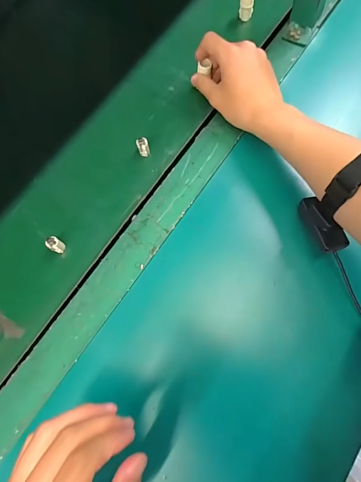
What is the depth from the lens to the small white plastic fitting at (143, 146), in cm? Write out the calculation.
Edge pixels: (140, 137), (146, 157)
Real size across the view ≈ 2.8 cm
Apparent size = √((146 - 140)² + (157 - 137)²) = 21 px
Focal length ≈ 300 px
Distance = focal length × real size / apparent size = 300 × 2.8 / 21 = 40.0 cm
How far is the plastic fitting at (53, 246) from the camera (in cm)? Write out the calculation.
Edge pixels: (46, 238), (64, 252)
Real size across the view ≈ 2.8 cm
Apparent size = √((64 - 46)² + (252 - 238)²) = 23 px
Distance = focal length × real size / apparent size = 300 × 2.8 / 23 = 36.5 cm
